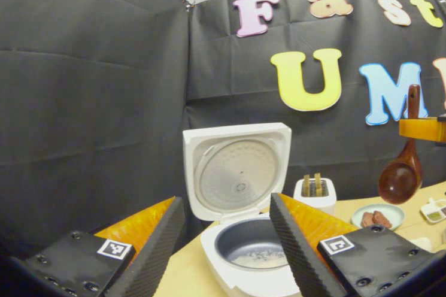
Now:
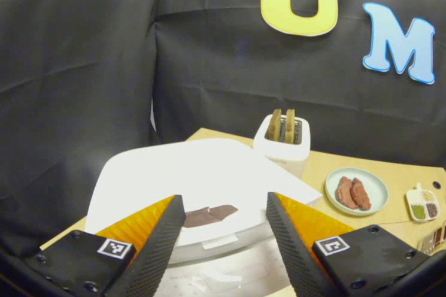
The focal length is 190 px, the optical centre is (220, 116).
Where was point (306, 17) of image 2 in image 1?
[317, 93]
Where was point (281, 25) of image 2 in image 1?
[297, 104]
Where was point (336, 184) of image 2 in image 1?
[361, 218]
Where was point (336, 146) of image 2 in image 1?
[357, 192]
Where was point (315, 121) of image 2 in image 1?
[336, 178]
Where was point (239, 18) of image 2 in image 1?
[262, 100]
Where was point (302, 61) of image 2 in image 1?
[317, 131]
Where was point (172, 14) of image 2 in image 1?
[203, 99]
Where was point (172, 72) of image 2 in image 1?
hidden
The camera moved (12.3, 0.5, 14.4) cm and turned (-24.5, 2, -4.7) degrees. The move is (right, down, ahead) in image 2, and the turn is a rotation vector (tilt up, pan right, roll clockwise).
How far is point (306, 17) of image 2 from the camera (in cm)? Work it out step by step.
Match in image 1: (317, 93)
Lens distortion: too large to triangulate
Depth by eye ~ 55.6 cm
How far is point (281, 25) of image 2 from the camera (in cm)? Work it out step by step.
Match in image 1: (297, 104)
Lens distortion: too large to triangulate
Depth by eye ~ 60.0 cm
